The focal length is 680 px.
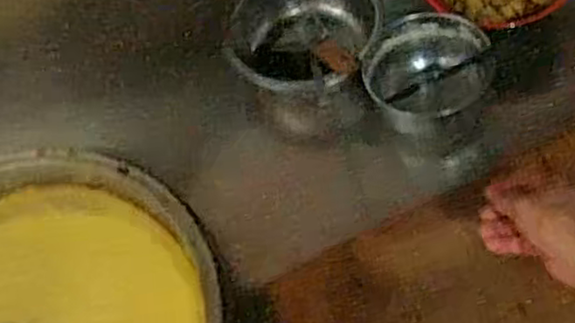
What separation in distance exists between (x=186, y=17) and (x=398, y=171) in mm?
345

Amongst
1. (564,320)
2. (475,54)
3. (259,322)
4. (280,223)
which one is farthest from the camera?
(280,223)

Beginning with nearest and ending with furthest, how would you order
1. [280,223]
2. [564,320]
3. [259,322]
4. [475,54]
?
[564,320], [259,322], [475,54], [280,223]

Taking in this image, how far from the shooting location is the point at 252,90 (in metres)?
0.920

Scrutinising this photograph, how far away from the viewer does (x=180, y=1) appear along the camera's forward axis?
2.992 feet

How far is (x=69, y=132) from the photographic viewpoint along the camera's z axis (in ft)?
3.132

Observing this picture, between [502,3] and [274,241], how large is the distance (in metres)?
0.440

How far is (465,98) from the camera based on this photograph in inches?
32.66

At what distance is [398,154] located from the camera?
85.3cm

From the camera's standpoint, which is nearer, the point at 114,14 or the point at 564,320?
the point at 564,320

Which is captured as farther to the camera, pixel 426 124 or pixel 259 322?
pixel 426 124

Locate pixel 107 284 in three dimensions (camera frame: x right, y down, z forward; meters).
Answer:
(-0.218, 0.151, 0.909)

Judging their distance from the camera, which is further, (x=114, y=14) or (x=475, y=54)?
(x=114, y=14)

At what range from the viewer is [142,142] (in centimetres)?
95.0

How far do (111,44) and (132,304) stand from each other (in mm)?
331

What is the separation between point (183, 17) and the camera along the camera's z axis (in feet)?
3.009

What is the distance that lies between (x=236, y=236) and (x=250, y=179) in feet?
0.252

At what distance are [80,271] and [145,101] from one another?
0.229 metres

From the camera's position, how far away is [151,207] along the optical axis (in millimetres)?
883

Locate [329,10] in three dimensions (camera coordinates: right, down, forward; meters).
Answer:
(0.059, -0.208, 0.931)

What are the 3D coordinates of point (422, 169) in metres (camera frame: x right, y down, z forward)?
(0.170, 0.011, 0.845)

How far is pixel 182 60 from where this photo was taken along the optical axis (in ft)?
3.055

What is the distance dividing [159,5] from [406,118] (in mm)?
352
